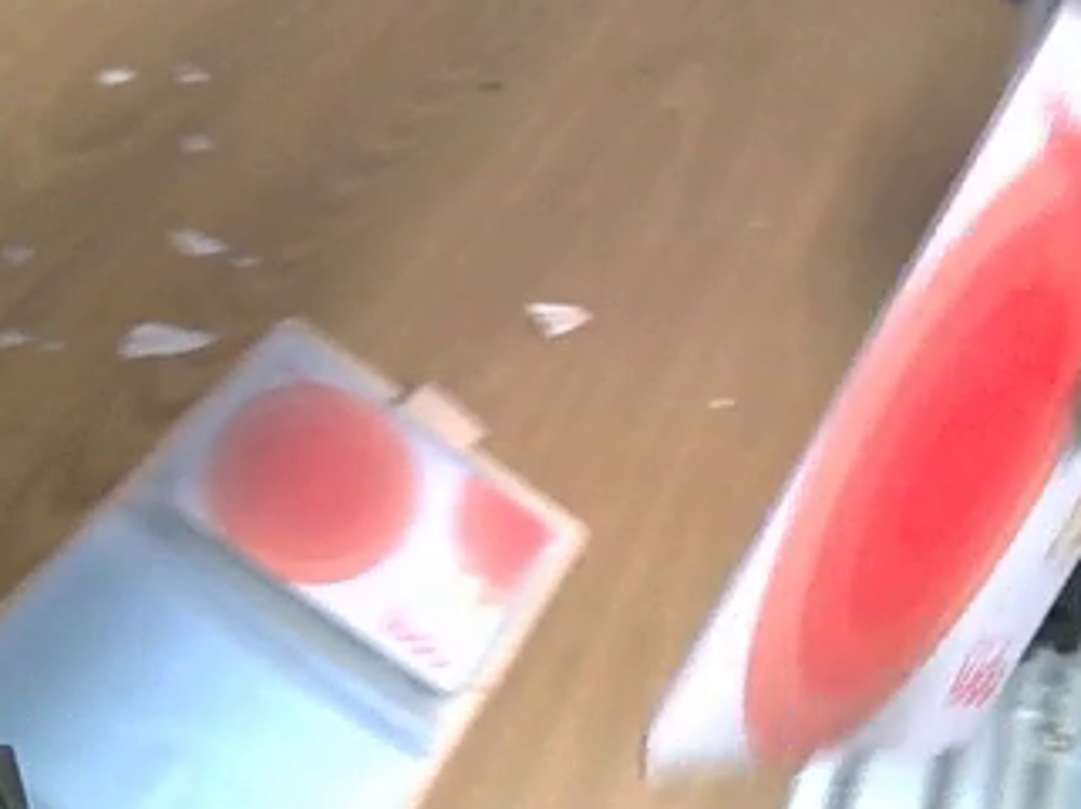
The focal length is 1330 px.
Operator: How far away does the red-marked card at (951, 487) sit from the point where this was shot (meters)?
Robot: 0.100
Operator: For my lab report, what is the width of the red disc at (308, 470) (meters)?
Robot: 0.053
